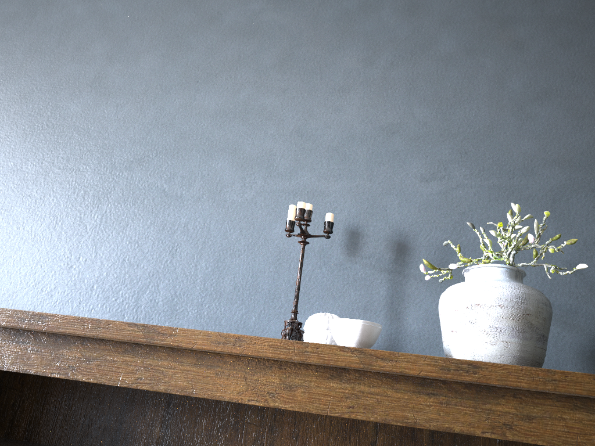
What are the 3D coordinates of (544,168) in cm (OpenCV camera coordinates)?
(74, -19, 155)

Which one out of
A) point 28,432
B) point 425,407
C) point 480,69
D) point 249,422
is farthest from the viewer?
point 480,69

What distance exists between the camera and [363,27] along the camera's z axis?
5.98 feet

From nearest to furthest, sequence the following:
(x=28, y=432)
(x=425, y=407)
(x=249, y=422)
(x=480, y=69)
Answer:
(x=425, y=407) → (x=249, y=422) → (x=28, y=432) → (x=480, y=69)

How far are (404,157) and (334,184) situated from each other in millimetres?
235

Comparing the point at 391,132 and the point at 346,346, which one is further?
the point at 391,132

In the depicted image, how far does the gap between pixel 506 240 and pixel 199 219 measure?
3.07 feet

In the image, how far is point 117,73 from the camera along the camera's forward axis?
194 centimetres

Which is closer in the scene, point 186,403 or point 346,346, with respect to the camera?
point 346,346

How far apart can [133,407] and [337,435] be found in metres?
0.58

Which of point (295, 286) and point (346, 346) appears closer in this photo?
point (346, 346)

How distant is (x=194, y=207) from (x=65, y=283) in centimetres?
49

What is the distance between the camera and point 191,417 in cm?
143

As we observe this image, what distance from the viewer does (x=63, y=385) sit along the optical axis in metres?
1.52

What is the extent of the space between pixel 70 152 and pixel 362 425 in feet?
4.47

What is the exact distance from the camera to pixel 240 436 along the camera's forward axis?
1.39 m

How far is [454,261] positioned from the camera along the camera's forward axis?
150cm

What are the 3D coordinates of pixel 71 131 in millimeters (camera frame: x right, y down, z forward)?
(-827, -364, 1882)

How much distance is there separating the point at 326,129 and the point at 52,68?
112 cm

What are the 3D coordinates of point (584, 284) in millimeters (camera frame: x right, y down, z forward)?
(792, 146, 1420)

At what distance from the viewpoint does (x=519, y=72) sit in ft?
5.46

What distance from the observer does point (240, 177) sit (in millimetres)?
1705

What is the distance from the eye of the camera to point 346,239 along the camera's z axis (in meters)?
1.58
